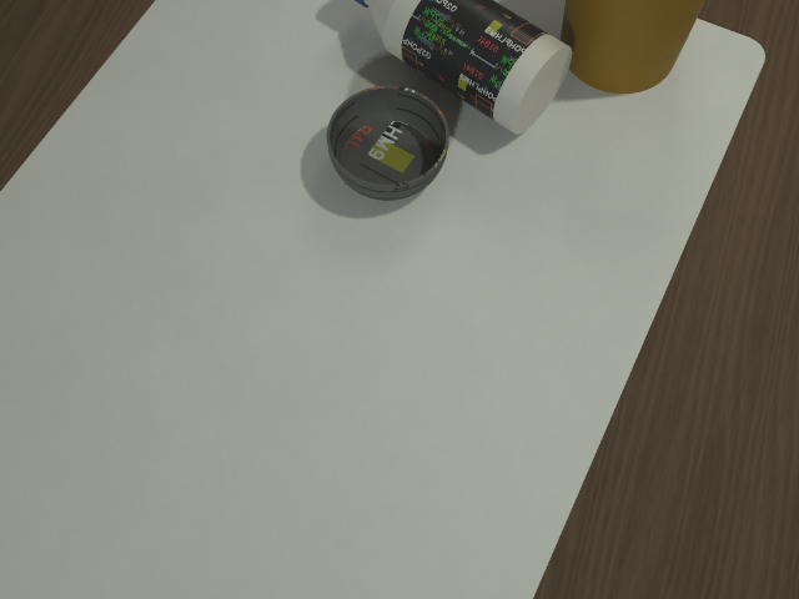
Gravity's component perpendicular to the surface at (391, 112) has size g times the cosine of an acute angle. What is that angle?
66 degrees.

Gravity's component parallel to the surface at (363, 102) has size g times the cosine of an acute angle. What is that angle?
7 degrees.

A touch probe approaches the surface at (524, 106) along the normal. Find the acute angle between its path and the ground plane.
1 degree.

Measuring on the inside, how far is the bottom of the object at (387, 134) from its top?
1.0 inches.

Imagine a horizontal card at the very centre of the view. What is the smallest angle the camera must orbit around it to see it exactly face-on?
25 degrees.

